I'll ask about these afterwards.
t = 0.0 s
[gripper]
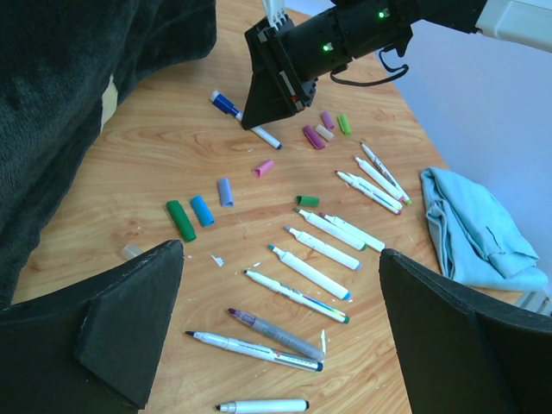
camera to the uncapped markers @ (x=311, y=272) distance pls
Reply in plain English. The photo places the uncapped markers @ (x=311, y=272) at a depth of 36.7 centimetres.
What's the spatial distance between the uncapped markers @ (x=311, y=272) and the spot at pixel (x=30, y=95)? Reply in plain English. Between the uncapped markers @ (x=311, y=272) and the spot at pixel (x=30, y=95), the distance is 28.6 centimetres.
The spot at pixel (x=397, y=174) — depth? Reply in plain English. Measured from the camera, the spot at pixel (x=397, y=174) is 60.2 centimetres away.
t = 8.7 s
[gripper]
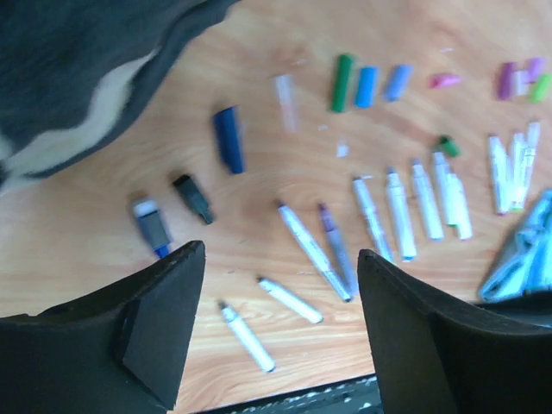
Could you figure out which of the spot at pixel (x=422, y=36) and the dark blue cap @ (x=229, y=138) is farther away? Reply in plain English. Looking at the spot at pixel (x=422, y=36) and the dark blue cap @ (x=229, y=138), the one further back is the spot at pixel (x=422, y=36).
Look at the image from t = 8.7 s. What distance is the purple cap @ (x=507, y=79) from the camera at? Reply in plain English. The camera depth at the purple cap @ (x=507, y=79) is 38.9 centimetres.
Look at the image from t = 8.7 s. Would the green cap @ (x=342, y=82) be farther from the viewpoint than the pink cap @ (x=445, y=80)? no
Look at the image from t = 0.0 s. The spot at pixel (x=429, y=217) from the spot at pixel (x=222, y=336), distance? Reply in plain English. Between the spot at pixel (x=429, y=217) and the spot at pixel (x=222, y=336), the distance is 41.6 centimetres.
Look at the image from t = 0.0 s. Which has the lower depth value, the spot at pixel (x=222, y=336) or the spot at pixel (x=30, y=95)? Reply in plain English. The spot at pixel (x=222, y=336) and the spot at pixel (x=30, y=95) differ in depth, and the closer of them is the spot at pixel (x=30, y=95).
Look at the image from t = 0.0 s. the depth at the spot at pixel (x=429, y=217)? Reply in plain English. The estimated depth of the spot at pixel (x=429, y=217) from the camera is 55.9 centimetres.
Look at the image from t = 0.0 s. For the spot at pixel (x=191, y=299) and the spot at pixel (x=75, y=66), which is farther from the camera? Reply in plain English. Ranking the spot at pixel (x=191, y=299) and the spot at pixel (x=75, y=66) by depth, the farther comes out as the spot at pixel (x=191, y=299).
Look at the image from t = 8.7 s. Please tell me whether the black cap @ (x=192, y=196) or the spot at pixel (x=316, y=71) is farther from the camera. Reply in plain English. For the black cap @ (x=192, y=196) versus the spot at pixel (x=316, y=71), the deeper object is the spot at pixel (x=316, y=71).
